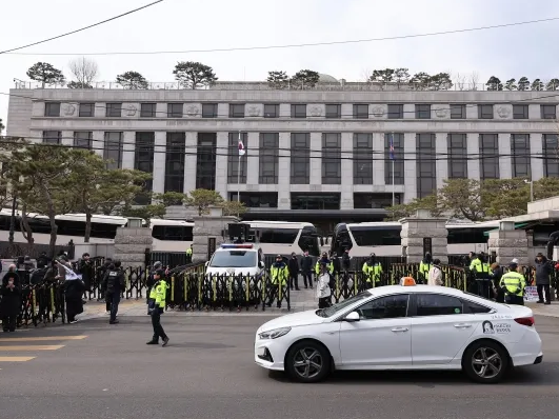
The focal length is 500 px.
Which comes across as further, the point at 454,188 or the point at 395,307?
the point at 454,188

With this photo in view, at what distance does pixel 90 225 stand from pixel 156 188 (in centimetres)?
2575

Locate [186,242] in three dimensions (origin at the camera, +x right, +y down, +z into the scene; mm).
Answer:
(-6952, 2499, 37906)

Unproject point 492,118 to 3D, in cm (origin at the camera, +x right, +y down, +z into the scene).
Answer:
(2695, -1155, 6175)

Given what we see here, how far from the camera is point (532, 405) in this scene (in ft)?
20.0

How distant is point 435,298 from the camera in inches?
298

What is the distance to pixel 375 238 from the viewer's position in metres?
35.5

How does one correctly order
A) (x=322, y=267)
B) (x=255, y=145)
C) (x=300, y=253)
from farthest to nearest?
(x=255, y=145) > (x=300, y=253) > (x=322, y=267)

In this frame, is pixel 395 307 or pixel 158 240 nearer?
pixel 395 307

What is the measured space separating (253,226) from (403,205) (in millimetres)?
23179

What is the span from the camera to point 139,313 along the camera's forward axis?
1634cm

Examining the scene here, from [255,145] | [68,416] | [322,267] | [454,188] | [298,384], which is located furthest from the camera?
[255,145]

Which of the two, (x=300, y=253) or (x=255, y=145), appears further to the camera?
(x=255, y=145)

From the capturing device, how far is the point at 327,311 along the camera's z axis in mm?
8064

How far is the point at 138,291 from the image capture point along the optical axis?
20.5 metres

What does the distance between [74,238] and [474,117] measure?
1906 inches

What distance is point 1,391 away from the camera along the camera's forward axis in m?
7.08

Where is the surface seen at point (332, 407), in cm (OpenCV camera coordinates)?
(65, 245, 612)

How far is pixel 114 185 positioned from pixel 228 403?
3529 centimetres

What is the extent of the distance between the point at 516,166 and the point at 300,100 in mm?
28157

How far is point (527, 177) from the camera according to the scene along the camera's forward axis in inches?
2272

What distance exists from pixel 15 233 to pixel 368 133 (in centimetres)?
4094

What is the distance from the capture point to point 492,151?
61.3 meters
